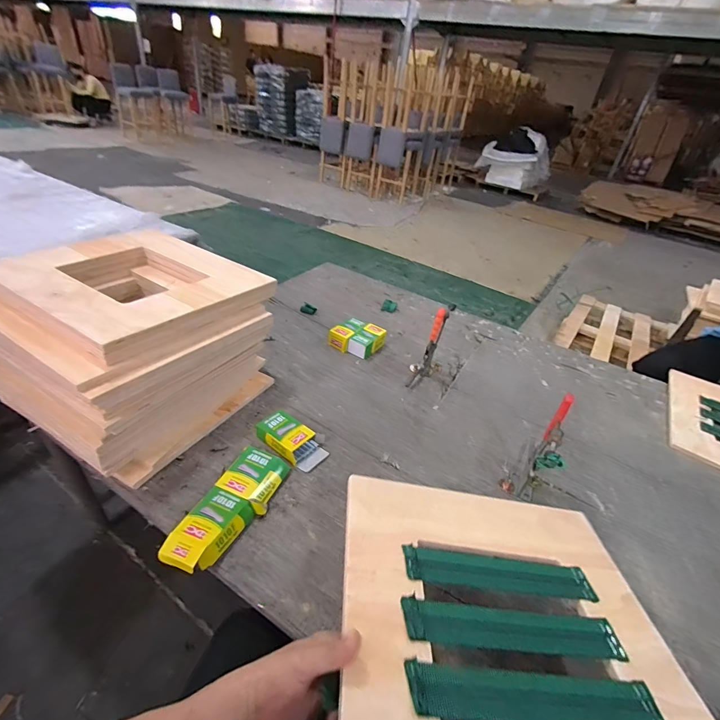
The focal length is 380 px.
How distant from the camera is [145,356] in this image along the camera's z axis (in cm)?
65.3

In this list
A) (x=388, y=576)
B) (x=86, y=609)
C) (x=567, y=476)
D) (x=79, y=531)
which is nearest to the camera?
(x=388, y=576)

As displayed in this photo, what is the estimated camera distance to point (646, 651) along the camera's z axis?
477mm

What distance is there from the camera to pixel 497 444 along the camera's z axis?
92.0cm

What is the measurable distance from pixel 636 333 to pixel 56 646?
119.53 inches

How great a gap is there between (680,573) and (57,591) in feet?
4.802

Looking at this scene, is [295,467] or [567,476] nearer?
[295,467]

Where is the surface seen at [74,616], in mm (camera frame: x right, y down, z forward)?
(-743, 669, 966)

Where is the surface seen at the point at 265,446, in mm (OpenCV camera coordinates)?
(-206, 190, 830)

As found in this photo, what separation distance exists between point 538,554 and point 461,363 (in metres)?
0.688

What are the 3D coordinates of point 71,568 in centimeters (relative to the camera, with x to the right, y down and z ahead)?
(-82.1, 59.5, 106.1)

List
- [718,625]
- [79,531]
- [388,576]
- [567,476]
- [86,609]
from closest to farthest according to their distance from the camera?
1. [388,576]
2. [718,625]
3. [567,476]
4. [86,609]
5. [79,531]

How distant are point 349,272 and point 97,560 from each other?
1.323 metres

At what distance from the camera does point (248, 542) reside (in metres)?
0.649

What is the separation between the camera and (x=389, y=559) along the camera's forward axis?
0.501 meters

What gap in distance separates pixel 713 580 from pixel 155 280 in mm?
1338

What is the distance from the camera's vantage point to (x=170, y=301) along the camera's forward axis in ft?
2.385

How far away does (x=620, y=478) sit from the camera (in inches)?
34.98

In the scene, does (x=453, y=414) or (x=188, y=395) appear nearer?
(x=188, y=395)

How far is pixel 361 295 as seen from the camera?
144.7cm

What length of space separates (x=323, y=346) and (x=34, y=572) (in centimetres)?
102.9

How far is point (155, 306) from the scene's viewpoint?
2.335ft

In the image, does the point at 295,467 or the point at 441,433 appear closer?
the point at 295,467
